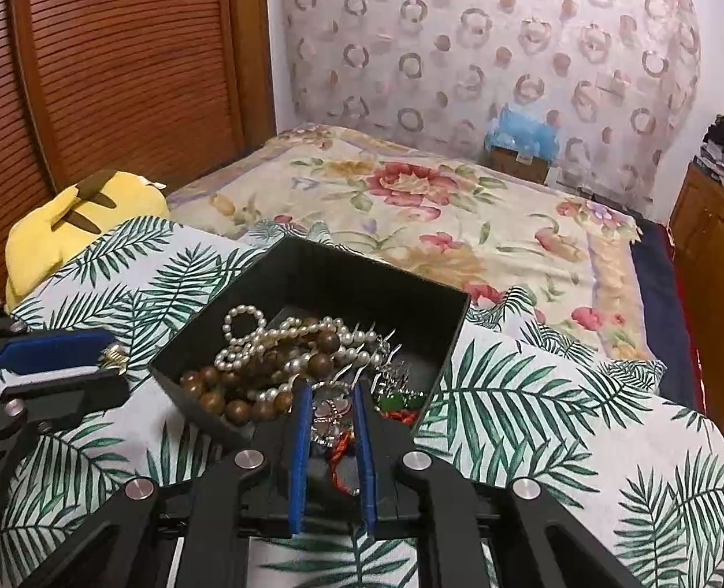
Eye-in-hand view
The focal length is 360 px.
* **the box at column 369, row 272 depth (cm):** 21.7
* **camera depth of the yellow plush toy at column 69, row 220 (cm):** 49.5
* **nearest pick (the floral blanket at column 421, row 203, the surface at column 479, row 352):** surface at column 479, row 352
* **the slatted wooden door at column 74, row 59 or the surface at column 126, row 101 in front:** slatted wooden door at column 74, row 59
* **camera-to-surface at column 55, row 173 distance (cm):** 58.0
* **the surface at column 492, row 45/the surface at column 167, row 156 farther from lens:** surface at column 492, row 45
* **farther item, the surface at column 605, row 311 vs the surface at column 88, row 510:** surface at column 605, row 311
